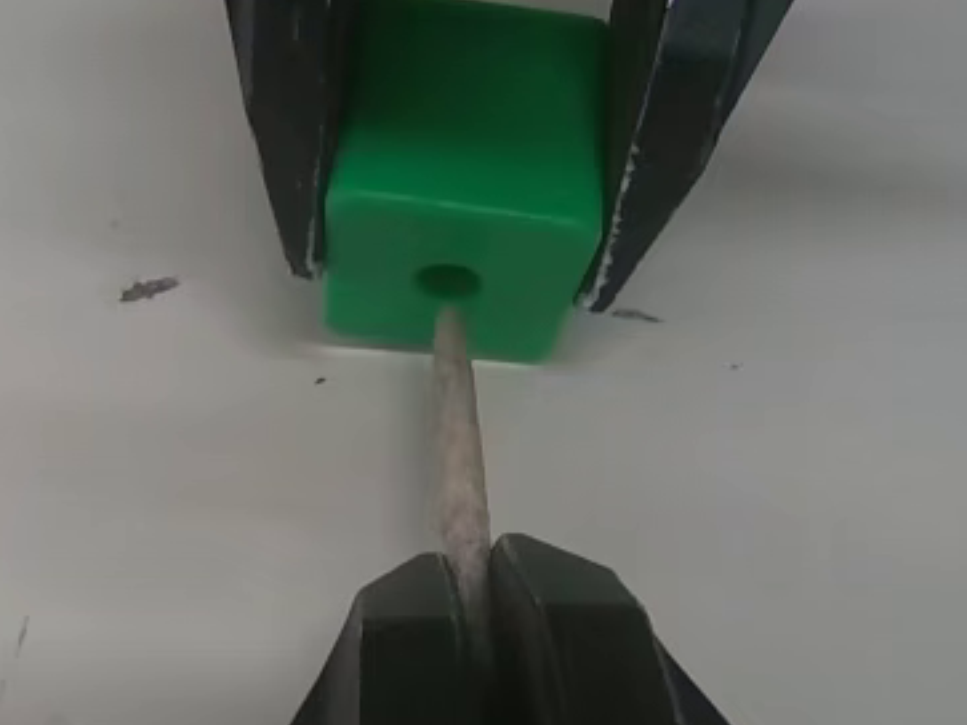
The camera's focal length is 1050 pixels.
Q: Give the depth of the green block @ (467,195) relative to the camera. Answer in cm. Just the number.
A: 10
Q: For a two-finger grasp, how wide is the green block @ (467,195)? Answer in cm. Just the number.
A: 3
